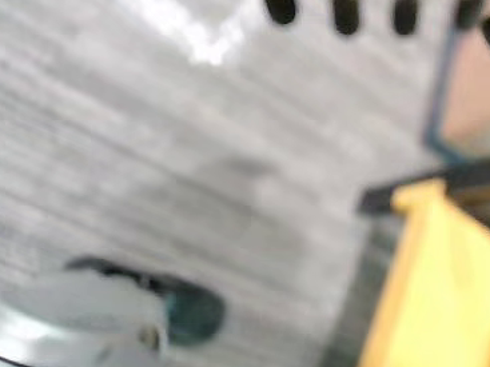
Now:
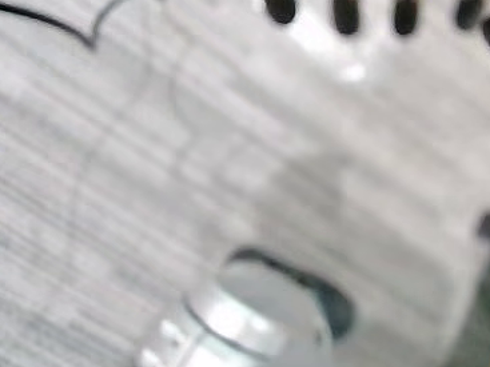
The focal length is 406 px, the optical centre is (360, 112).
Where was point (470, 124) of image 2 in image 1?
[345, 102]
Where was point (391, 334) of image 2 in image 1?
[269, 327]
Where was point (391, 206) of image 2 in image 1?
[264, 192]
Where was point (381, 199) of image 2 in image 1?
[251, 186]
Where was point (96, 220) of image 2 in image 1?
out of view
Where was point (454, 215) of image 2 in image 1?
[332, 194]
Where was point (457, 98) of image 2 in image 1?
[330, 76]
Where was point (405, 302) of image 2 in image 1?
[283, 291]
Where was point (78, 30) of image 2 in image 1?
out of view
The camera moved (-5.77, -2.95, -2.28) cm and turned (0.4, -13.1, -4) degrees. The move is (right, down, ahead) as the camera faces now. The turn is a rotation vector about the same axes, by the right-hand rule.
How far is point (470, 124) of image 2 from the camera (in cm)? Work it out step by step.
Same point in image 1: (345, 102)
Lens distortion: small
Corrected for the turn = (345, 102) rotated by (-0.4, 13.1, 4) degrees = (439, 107)
Shift in x = 439 − 470 = -31 px
Pixels from centre = 439 − 360 = 79 px
Depth = (focal length × move right − pixels from centre × move ahead) / shift = (406 × (-5.77) − 79 × (-2.28)) / (-31) = (-2342.62 − (-180.12)) / (-31) = -2162.5 / (-31) = 69.8 cm
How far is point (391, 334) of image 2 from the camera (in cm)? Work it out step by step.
Same point in image 1: (269, 327)
Lens distortion: small
Corrected for the turn = (269, 327) rotated by (-0.4, 13.1, 4) degrees = (349, 321)
Shift in x = 349 − 391 = -42 px
Pixels from centre = 349 − 360 = -11 px
Depth = (focal length × move right − pixels from centre × move ahead) / shift = (406 × (-5.77) − (-11) × (-2.28)) / (-42) = (-2342.62 − 25.08) / (-42) = -2367.7 / (-42) = 56.4 cm
